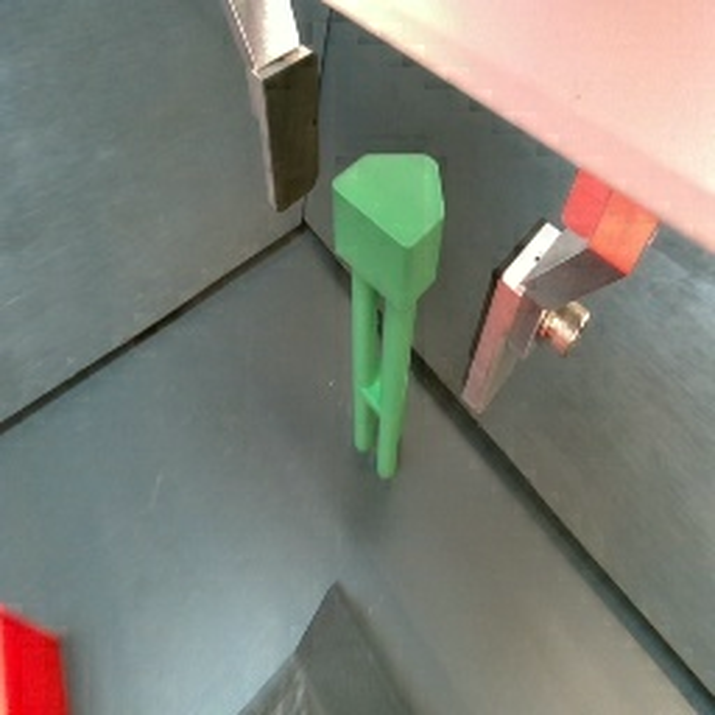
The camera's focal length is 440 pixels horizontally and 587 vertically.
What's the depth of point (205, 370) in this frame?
The camera is 312 millimeters from point (205, 370).
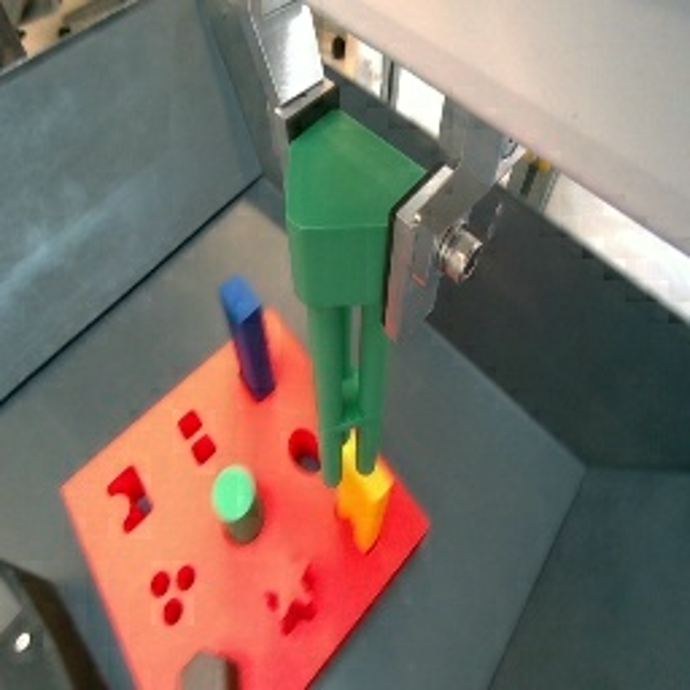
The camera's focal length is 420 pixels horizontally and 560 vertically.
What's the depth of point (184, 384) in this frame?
The camera is 408 millimeters from point (184, 384).
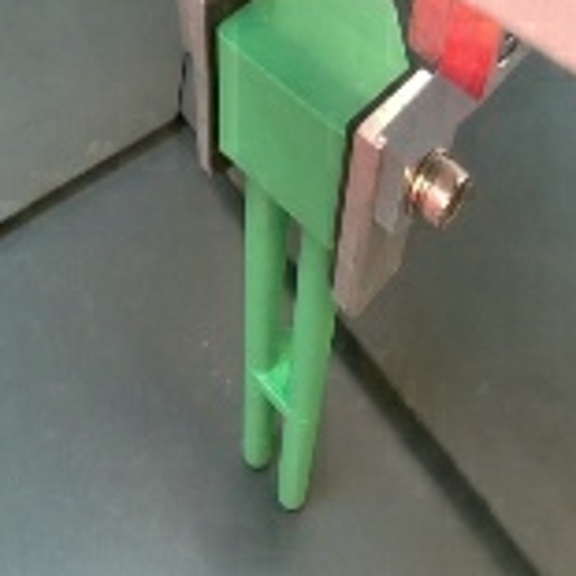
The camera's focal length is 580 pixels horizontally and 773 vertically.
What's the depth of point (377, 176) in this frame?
The camera is 109 millimeters from point (377, 176).
